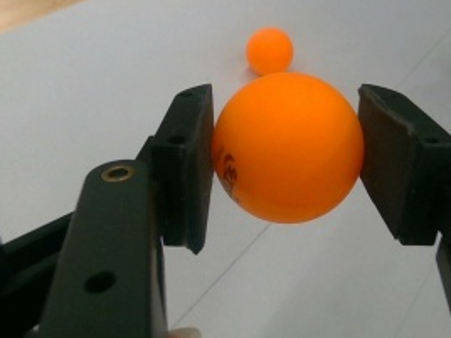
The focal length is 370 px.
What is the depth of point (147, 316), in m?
0.048
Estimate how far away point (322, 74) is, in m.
0.328
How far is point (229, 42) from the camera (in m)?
0.346
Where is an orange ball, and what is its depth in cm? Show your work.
Location: (271, 49)
Opposite edges: (246, 54), (291, 46)
Apparent size = √((291 - 246)² + (54 - 46)²) = 46 px
True size ≈ 3.7 cm
Distance from the camera = focal length × true size / apparent size = 370 × 3.7 / 46 = 29.8 cm
